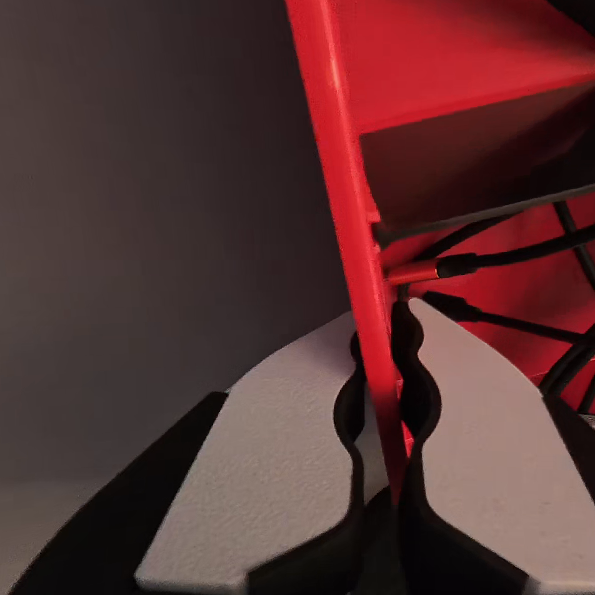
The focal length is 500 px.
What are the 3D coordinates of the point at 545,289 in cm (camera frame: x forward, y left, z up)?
(19.3, -10.3, 0.3)

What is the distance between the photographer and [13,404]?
21.7cm

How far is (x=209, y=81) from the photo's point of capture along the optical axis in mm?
163

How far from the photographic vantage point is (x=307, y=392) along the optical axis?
0.311 feet

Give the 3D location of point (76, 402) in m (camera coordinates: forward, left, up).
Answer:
(0.219, 0.085, -0.044)

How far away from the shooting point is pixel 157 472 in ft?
0.27

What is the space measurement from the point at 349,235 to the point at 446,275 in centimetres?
8.3

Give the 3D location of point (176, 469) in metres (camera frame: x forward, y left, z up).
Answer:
(0.082, 0.018, -0.027)

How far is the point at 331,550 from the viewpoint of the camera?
2.60 inches

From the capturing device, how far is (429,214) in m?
0.11

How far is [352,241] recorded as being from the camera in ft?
0.30

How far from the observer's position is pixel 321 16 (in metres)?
0.08

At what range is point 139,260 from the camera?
189mm

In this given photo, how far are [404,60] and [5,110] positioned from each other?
0.375ft
